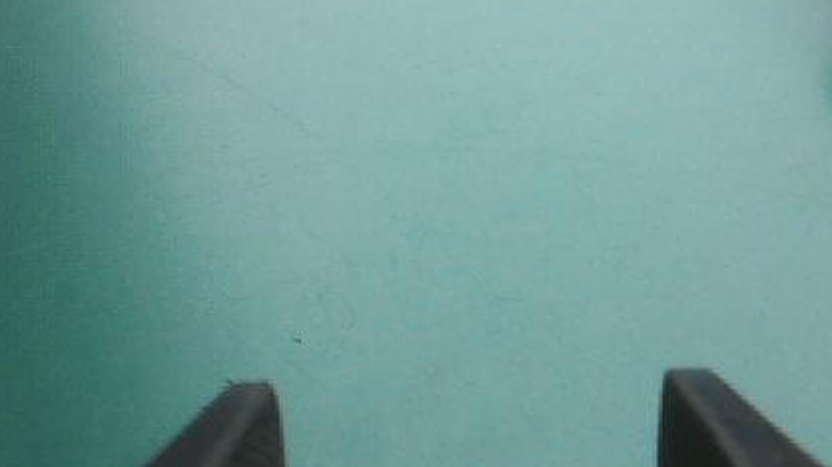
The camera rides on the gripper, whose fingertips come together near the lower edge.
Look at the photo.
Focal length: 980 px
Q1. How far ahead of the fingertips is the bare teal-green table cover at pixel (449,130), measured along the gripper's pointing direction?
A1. 33.7 centimetres

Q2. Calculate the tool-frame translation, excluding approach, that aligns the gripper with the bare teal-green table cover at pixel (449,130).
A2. left 0.4 centimetres, then down 6.6 centimetres

